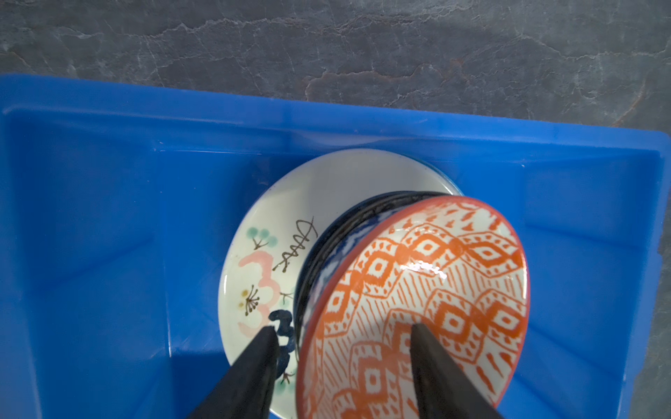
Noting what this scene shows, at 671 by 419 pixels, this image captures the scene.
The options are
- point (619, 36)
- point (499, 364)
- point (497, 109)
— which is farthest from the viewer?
point (619, 36)

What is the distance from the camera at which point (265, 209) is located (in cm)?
15.3

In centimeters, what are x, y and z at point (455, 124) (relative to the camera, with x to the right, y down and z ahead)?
(5.8, -3.9, 11.9)

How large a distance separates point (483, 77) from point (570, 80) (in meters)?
0.112

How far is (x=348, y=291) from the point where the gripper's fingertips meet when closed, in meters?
0.039

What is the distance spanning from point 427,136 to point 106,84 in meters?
0.133

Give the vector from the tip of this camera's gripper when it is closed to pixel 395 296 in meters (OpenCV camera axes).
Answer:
(0.034, -0.001, 0.046)

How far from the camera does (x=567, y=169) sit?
0.208m

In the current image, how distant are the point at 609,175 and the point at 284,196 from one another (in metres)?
0.246

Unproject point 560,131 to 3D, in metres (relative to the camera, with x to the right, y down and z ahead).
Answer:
(0.126, -0.040, 0.135)

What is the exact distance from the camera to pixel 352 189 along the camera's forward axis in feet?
0.551

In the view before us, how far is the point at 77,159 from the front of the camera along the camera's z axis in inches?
4.25

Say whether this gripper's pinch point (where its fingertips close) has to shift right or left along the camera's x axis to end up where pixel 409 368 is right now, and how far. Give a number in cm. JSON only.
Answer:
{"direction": "right", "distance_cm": 3.8}

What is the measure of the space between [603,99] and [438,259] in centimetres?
31.1

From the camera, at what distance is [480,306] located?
127 mm

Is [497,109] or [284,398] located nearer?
[284,398]

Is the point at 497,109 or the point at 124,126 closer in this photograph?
the point at 124,126

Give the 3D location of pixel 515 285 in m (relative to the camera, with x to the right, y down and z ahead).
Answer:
(0.086, 0.037, 0.115)

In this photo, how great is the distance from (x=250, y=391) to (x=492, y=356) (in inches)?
4.83

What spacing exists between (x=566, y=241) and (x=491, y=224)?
17.3 cm

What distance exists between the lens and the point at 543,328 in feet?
0.754

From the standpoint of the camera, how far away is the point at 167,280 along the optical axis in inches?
7.16

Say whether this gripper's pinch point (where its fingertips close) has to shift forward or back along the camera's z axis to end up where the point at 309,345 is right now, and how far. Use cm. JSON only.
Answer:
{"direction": "back", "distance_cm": 1.7}

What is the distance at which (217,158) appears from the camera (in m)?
0.179

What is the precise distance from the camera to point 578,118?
26.2 centimetres

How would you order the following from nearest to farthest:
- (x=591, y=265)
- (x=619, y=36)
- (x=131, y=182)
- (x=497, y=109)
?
(x=131, y=182) → (x=591, y=265) → (x=497, y=109) → (x=619, y=36)
